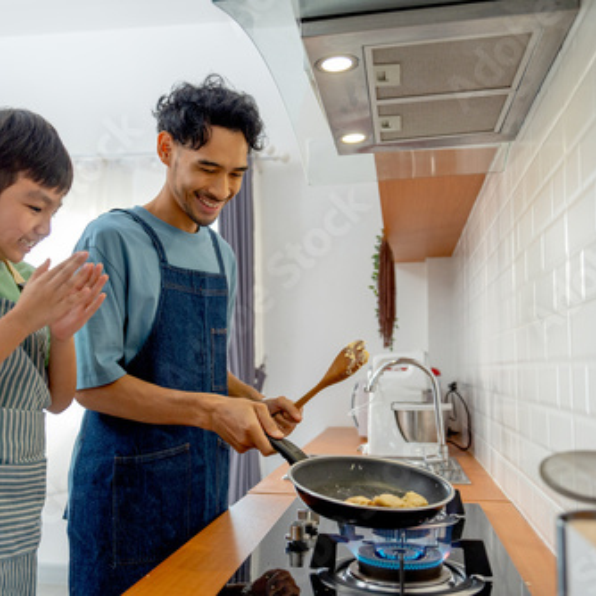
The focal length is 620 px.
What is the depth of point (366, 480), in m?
1.003
